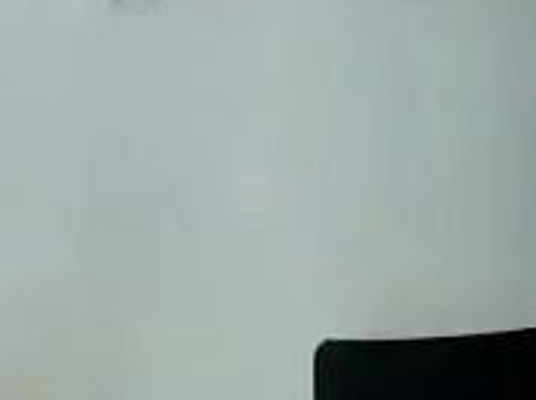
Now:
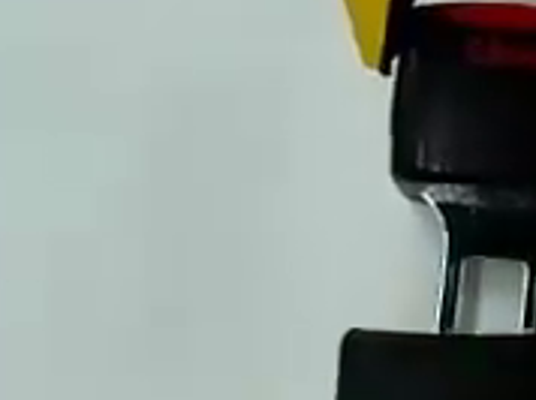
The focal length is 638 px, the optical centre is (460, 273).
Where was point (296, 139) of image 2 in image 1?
out of view
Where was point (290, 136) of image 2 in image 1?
out of view
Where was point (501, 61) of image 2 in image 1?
moved
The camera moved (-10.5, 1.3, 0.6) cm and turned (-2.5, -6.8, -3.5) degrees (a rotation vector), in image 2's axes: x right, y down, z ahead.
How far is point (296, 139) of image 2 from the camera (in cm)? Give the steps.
In image 1: out of view, so can't triangulate
Depth ≈ 16.0 cm
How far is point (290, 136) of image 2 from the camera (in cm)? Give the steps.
In image 1: out of view, so can't triangulate
Depth ≈ 16.1 cm
